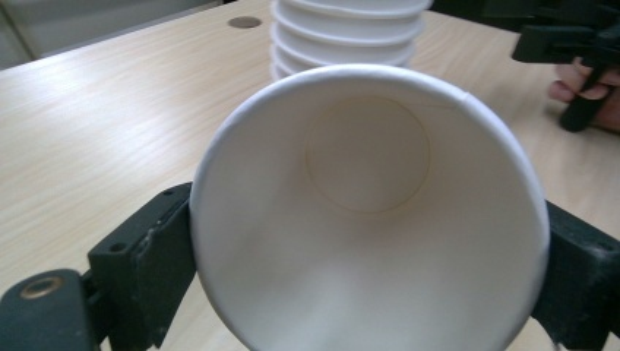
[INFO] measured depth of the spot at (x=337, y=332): 89 millimeters
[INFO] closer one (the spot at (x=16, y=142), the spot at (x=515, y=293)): the spot at (x=515, y=293)
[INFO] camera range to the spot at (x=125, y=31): 1433 millimeters
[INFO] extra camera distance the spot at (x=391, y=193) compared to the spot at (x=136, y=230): 46 millimeters
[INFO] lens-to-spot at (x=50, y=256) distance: 188 millimeters
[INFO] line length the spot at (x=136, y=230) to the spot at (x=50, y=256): 173 millimeters
